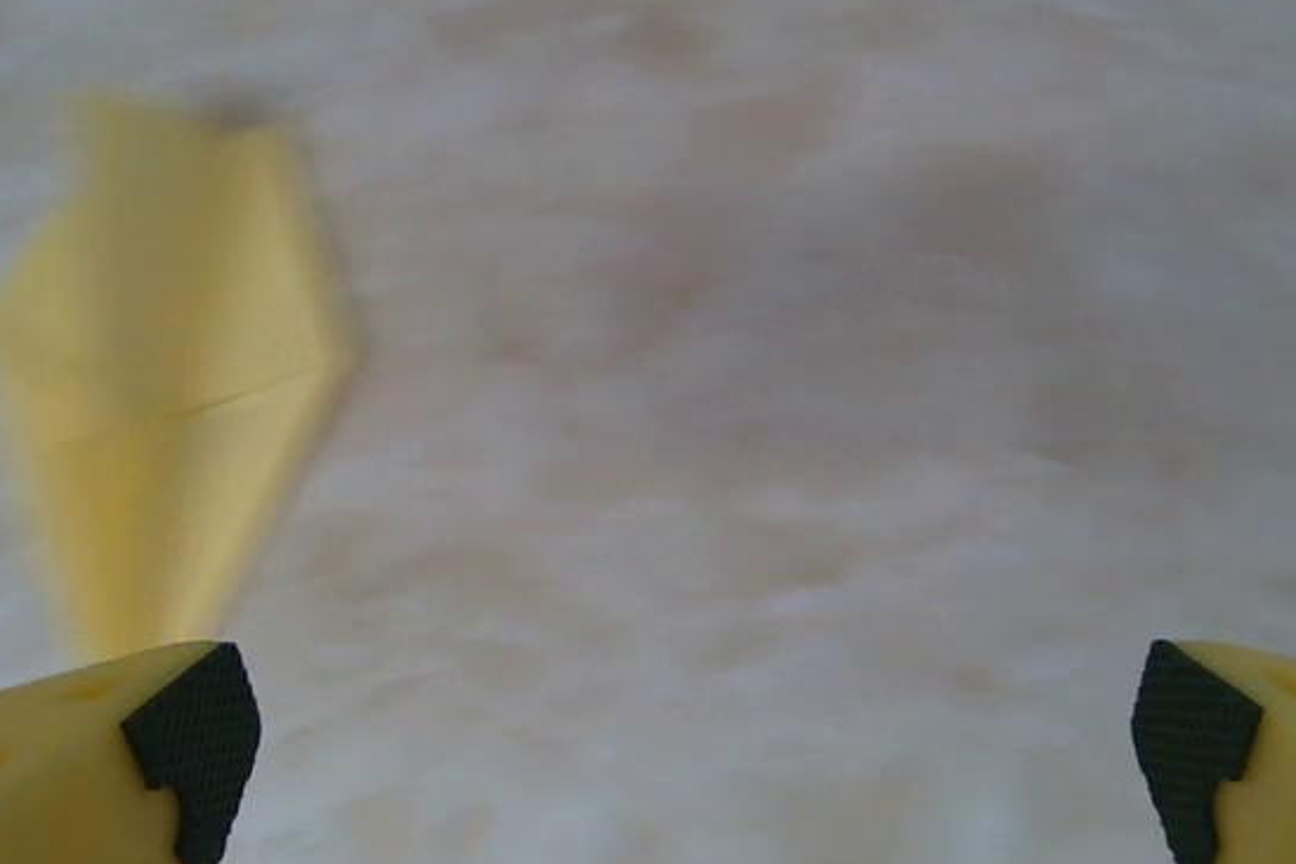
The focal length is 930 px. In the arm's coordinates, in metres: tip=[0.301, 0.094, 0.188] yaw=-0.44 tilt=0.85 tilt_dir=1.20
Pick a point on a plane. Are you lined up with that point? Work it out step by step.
Plane: at (161, 385)
Spot straight below the gripper: (742, 714)
Offset right in the image ≈ -0.182 m
Offset up in the image ≈ 0.096 m
Image right, in the arm's axes = (cos(yaw), sin(yaw)) = (cos(-0.44), sin(-0.44)) = (0.905, -0.426)
Image up, in the arm's axes = (-sin(yaw), cos(yaw)) = (0.426, 0.905)
Move = offset right × image right + offset up × image up = -0.182 × (0.905, -0.426) + 0.096 × (0.426, 0.905) = (-0.124, 0.164) m
Target = tip + move = (0.301, 0.094) + (-0.124, 0.164) = (0.177, 0.258) m
Length of the move = √((-0.124)² + 0.164²) = 0.206 m
Lined up (within 0.02 m)? 0.206 ≥ 0.02, so no
